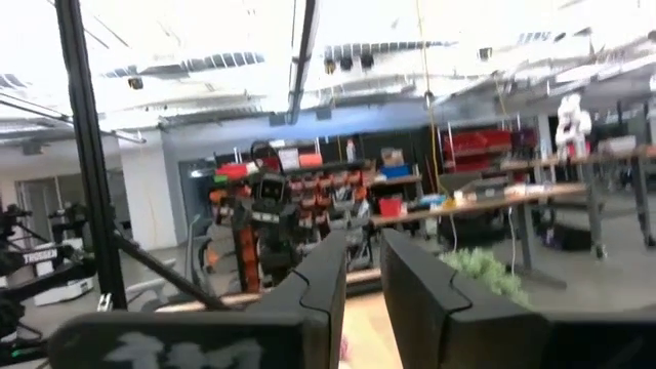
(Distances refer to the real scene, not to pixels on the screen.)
Between pixel x=642, y=151 and pixel x=590, y=36, the distance is 1.87 m.
Along the camera's viewing axis, pixel x=642, y=151 is 3.06 m out.
The distance from pixel x=519, y=93 to pixel x=334, y=117 is 2.84 m.
In the real scene, pixel x=486, y=41 and pixel x=39, y=95 are separated by 5.45 m, point to point.
Pixel x=334, y=117 sits 5.07 m from the camera.
